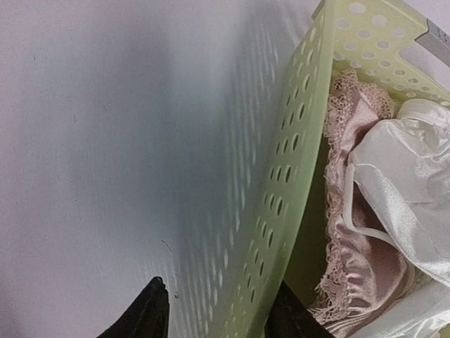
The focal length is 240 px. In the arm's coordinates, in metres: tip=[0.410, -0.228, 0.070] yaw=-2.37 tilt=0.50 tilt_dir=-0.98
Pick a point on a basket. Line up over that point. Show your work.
Basket: pixel (363, 34)
Where the gripper would land: (208, 249)
Error right in the picture ~ 0.082 m
Error up in the picture ~ 0.126 m
Picture right, in the arm's axes = (cos(yaw), sin(yaw)) = (cos(-2.37), sin(-2.37)) = (-0.717, -0.697)
Picture up, in the arm's axes = (-sin(yaw), cos(yaw)) = (0.697, -0.717)
Move = error right * picture right + error up * picture up = 0.082 * (-0.717, -0.697) + 0.126 * (0.697, -0.717) = (0.029, -0.147) m
New position = tip + move = (0.410, -0.228) + (0.029, -0.147) = (0.439, -0.375) m
Distance to move = sqrt(0.029**2 + (-0.147)**2) = 0.150 m
Lined up before moving (within 0.02 m)? 0.150 >= 0.02, so no
